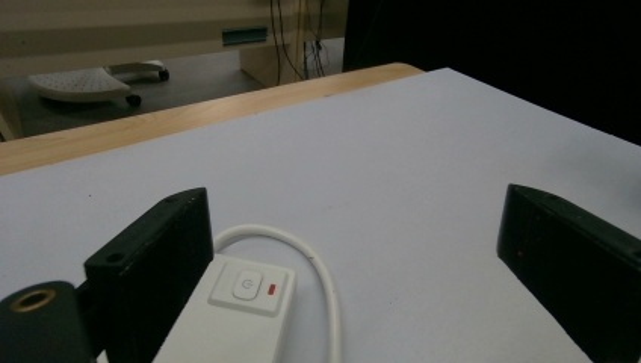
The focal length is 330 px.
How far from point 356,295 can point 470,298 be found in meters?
0.079

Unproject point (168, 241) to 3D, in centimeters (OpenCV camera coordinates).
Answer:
(-3.5, 1.4, 7.5)

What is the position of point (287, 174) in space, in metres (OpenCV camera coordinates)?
(-0.031, -0.007, 0.308)

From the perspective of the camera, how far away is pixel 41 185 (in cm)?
26.2

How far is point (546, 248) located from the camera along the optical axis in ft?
0.262

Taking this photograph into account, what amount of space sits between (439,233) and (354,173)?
9.7 centimetres

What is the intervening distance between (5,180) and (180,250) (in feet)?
0.932

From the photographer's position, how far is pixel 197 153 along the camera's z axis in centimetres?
31.7

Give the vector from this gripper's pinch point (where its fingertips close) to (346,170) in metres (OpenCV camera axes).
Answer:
(0.016, -0.019, 0.210)

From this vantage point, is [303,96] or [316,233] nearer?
[316,233]

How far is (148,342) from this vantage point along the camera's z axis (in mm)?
69

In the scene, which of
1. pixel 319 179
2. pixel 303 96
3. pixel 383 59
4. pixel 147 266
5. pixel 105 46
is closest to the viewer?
pixel 147 266

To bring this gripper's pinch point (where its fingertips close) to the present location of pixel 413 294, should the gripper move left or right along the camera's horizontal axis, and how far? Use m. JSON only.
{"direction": "right", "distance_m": 0.053}

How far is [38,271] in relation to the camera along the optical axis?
0.669ft

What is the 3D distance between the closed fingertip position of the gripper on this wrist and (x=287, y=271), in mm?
99

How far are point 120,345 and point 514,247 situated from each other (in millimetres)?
98

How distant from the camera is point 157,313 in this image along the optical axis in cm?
7.2

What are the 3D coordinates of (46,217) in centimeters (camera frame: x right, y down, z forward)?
(-20.1, 2.6, 23.8)

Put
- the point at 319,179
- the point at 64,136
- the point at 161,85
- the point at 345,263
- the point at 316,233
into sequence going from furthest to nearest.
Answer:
the point at 161,85
the point at 64,136
the point at 319,179
the point at 316,233
the point at 345,263

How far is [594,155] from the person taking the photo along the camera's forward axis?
40.0 centimetres

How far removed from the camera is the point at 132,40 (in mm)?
1154

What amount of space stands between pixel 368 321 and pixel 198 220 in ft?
0.489

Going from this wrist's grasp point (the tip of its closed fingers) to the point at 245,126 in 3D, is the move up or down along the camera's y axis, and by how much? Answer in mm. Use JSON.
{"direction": "up", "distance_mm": 69}

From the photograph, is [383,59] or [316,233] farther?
[383,59]

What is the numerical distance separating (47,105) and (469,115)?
1786 mm

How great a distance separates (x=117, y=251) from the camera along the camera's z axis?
0.211 ft

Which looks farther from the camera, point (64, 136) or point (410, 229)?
point (64, 136)
